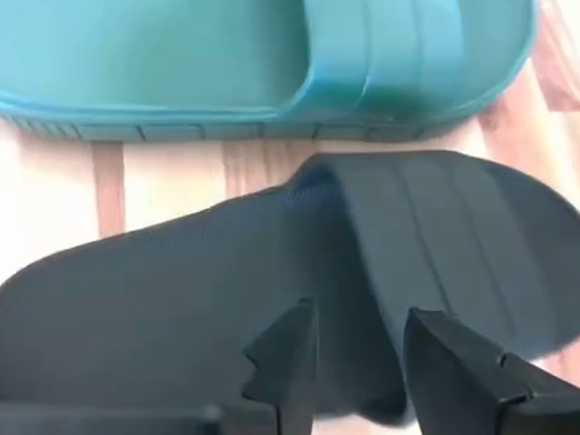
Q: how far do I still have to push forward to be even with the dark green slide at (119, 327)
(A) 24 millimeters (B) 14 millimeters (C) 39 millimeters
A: C
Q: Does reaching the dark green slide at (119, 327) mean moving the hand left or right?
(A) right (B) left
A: B
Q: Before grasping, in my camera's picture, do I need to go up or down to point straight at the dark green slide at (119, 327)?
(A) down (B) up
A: A
